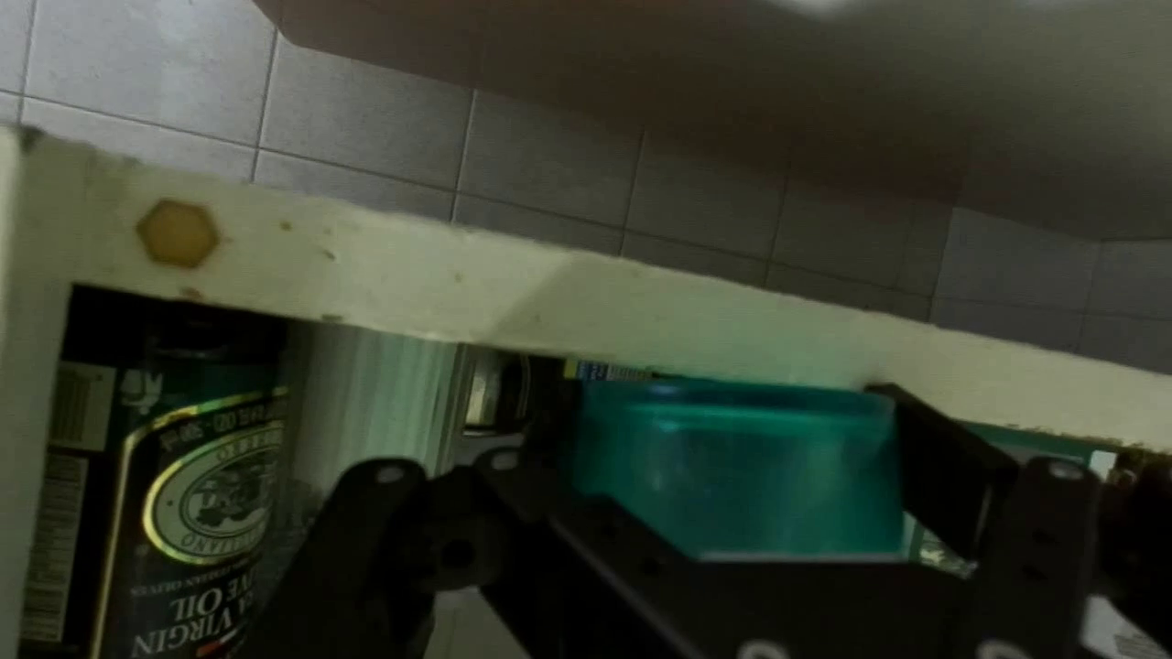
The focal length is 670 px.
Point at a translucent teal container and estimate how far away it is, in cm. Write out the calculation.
Location: (751, 468)
Opposite edges: (569, 469), (898, 469)
Size in pixels = 898 − 569 = 329 px
Physical size ≈ 7.2 cm
Depth = focal length × physical size ÷ size in pixels = 670 × 7.2 ÷ 329 = 14.7 cm
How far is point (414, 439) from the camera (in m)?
0.224
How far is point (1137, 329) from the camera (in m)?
0.357
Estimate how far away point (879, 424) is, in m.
0.145
